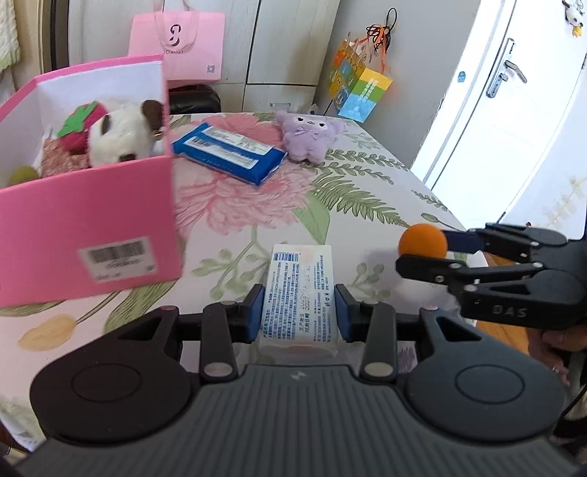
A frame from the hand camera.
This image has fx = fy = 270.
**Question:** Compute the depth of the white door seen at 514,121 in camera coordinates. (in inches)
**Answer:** Approx. 28.2 inches

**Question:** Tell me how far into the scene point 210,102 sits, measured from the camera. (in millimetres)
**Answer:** Approx. 784 millimetres

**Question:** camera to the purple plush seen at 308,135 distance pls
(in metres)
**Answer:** Approx. 0.344 metres

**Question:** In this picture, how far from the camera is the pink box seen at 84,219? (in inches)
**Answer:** Approx. 4.7 inches

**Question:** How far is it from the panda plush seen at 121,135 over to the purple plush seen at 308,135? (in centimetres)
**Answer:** Approx. 22.8 centimetres

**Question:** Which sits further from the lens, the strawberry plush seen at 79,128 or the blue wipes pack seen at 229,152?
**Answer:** The blue wipes pack

